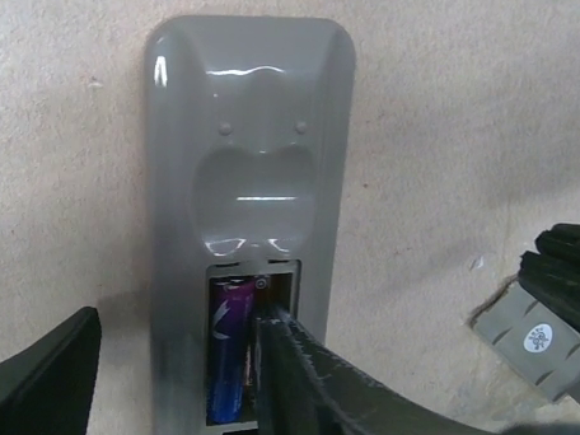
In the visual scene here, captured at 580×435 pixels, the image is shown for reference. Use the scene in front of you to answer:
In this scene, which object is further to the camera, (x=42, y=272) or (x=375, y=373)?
(x=375, y=373)

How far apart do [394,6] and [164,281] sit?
3.55 inches

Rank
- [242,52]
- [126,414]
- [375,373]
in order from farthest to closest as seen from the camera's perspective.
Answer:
1. [375,373]
2. [126,414]
3. [242,52]

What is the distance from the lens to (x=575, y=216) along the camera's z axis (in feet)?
0.613

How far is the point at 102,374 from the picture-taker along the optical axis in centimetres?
15.4

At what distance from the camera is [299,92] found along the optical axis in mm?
122

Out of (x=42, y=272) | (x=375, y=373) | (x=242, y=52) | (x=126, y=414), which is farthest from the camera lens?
(x=375, y=373)

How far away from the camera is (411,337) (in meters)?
0.184

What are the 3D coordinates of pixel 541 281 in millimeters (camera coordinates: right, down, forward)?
(59, 15, 140)

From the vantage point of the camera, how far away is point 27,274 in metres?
0.136

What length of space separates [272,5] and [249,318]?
0.077 metres

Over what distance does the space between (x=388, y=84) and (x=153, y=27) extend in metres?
0.064

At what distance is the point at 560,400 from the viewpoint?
0.213 meters

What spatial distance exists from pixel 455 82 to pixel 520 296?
77 millimetres

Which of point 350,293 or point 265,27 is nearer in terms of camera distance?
point 265,27

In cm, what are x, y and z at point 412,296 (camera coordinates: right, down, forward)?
(3.8, 2.5, 17.8)

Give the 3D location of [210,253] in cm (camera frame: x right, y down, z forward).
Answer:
(-1.9, 0.8, 12.7)

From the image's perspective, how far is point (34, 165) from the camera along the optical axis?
128 mm

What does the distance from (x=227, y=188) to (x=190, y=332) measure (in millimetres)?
38

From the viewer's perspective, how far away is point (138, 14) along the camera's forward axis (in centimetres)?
12.4

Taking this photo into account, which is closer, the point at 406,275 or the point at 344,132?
the point at 344,132

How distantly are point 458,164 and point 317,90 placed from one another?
6.1 cm

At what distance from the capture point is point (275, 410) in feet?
0.416
